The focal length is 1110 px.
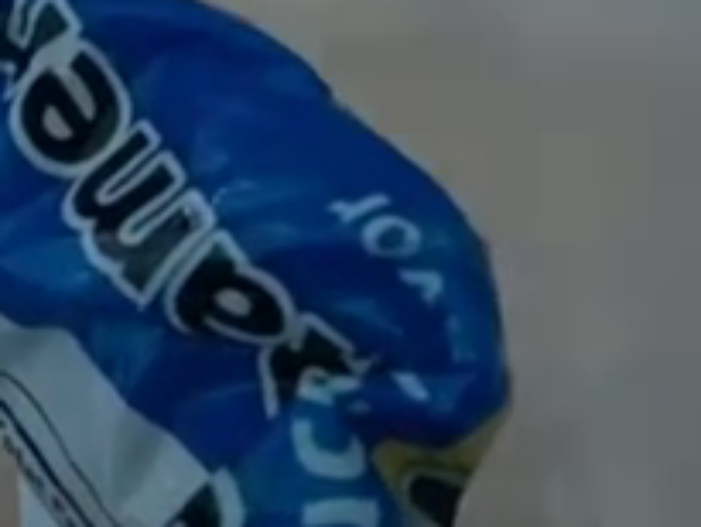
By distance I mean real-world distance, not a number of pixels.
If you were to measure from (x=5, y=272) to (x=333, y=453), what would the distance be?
0.030 metres

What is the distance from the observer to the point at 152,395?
0.072 metres

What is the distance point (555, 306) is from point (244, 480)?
20.0cm

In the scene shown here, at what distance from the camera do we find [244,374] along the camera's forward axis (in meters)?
0.070

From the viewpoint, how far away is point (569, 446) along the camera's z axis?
9.98 inches

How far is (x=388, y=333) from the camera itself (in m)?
0.071

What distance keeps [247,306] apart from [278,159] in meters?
0.012

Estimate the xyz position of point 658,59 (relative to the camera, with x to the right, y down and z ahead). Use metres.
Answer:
(0.066, -0.044, 0.272)

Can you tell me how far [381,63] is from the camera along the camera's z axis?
0.868 feet

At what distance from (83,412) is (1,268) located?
0.045ft

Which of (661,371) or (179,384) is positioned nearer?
(179,384)

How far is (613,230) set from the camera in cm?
26.4

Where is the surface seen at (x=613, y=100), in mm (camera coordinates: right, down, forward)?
(56, -35, 269)

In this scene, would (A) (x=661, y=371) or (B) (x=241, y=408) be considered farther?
(A) (x=661, y=371)

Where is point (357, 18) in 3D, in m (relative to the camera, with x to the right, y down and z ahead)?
(0.000, -0.055, 0.266)

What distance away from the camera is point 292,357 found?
7.1 cm

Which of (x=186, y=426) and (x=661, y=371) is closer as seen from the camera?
(x=186, y=426)

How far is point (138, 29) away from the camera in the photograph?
86mm

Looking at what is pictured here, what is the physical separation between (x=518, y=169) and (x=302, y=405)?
20.1 centimetres

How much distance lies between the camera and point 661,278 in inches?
10.35
